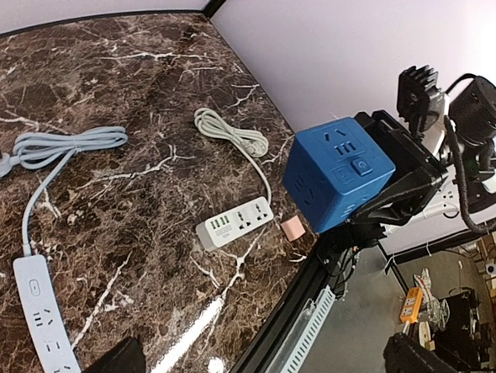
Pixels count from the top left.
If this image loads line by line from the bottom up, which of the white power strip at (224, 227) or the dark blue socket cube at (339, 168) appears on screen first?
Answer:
The white power strip
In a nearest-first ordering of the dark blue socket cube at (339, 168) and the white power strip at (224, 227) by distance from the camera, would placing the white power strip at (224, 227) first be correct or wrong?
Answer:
Wrong
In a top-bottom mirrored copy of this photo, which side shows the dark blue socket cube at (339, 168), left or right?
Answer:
Right
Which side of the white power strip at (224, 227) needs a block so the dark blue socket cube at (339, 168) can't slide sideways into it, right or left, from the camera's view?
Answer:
Right
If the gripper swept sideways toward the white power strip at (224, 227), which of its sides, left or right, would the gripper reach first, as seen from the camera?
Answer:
Right
